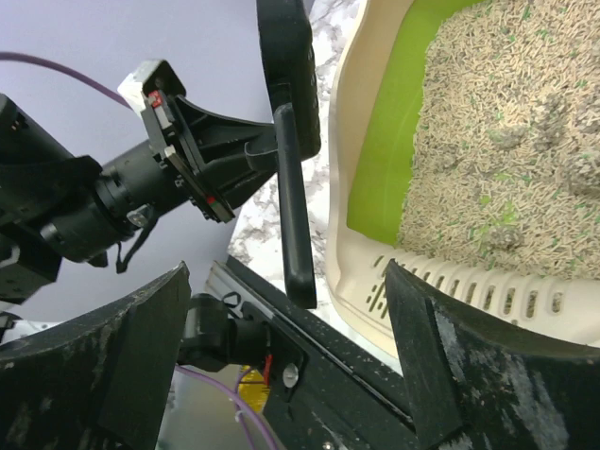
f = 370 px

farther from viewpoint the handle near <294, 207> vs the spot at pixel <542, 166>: The spot at pixel <542, 166>.
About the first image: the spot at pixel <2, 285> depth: 286 mm.
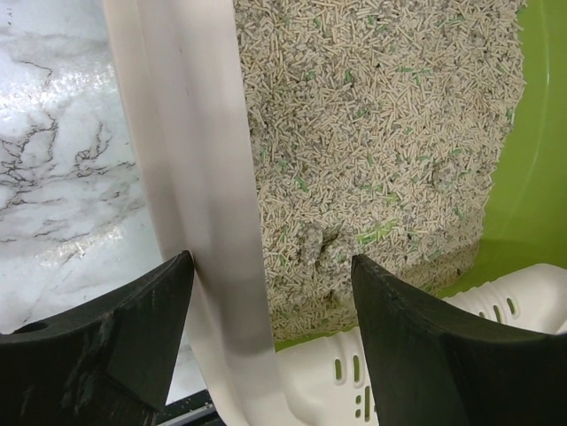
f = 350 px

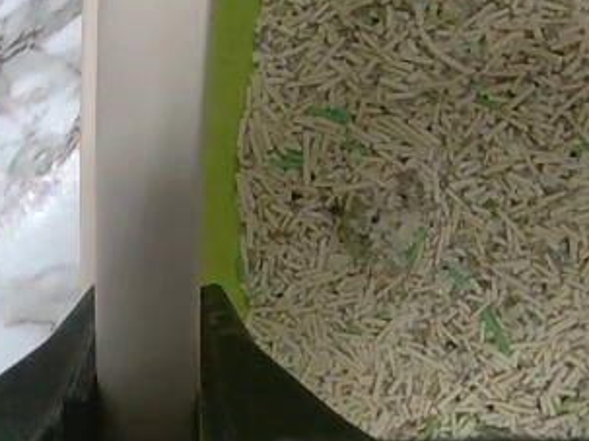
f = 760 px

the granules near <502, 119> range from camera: 206 mm.
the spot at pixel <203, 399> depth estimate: 92 mm.
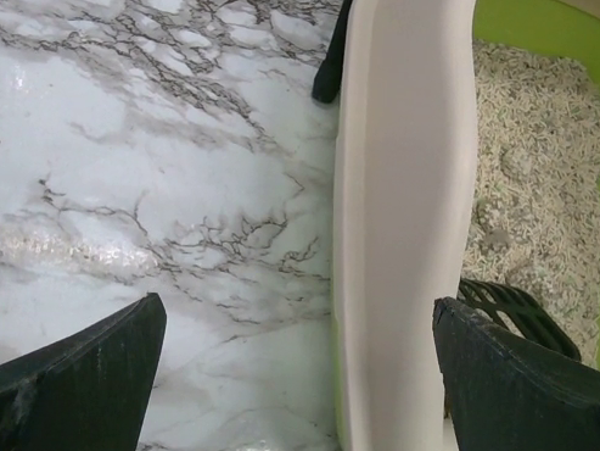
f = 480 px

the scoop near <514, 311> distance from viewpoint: 283 mm.
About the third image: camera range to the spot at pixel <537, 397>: 231 mm.
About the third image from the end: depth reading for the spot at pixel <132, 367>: 89 mm.
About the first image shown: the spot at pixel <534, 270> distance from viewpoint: 274 mm.
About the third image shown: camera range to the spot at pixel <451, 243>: 217 mm.
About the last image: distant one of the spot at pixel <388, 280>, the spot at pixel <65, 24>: The spot at pixel <65, 24>.
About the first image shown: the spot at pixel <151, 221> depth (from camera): 287 mm.
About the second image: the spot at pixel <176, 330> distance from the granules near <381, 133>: 193 mm.
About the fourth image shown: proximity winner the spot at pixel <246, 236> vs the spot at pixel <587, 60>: The spot at pixel <246, 236>.
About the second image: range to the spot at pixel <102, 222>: 221 mm.
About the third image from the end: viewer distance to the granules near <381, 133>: 249 mm.
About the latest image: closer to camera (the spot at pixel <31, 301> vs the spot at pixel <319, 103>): The spot at pixel <31, 301>.
